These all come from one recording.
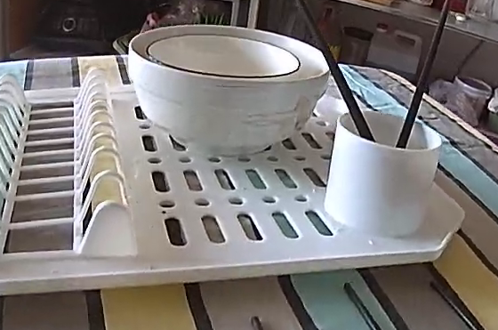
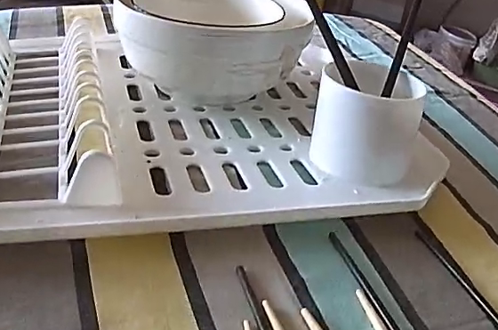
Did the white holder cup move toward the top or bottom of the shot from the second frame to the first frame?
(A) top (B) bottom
B
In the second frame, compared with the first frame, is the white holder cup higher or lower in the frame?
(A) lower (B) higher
B
